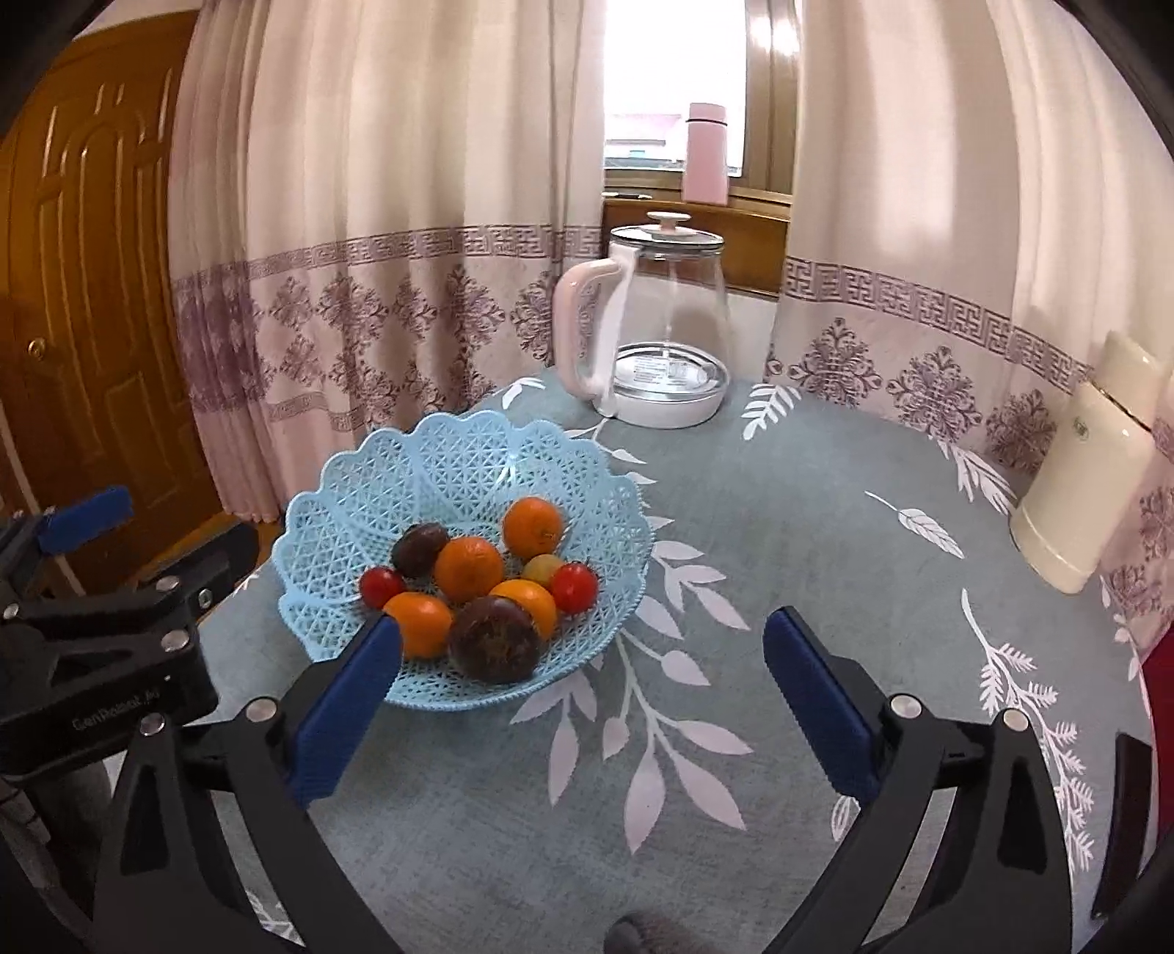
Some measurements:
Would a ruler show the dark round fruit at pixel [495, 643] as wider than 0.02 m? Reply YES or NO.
YES.
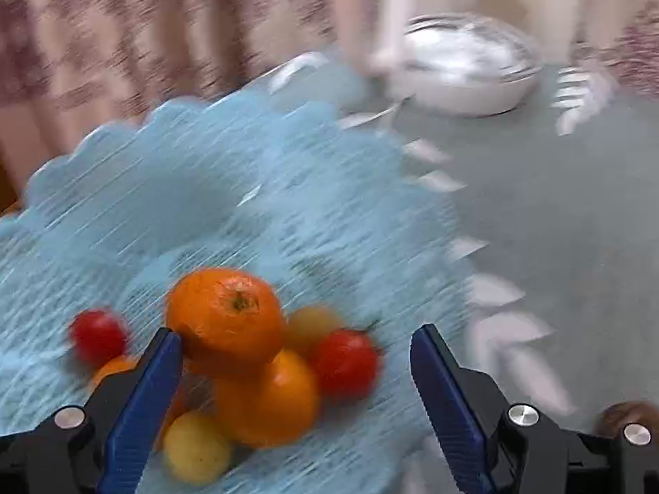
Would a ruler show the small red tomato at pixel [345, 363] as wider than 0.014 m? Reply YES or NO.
YES.
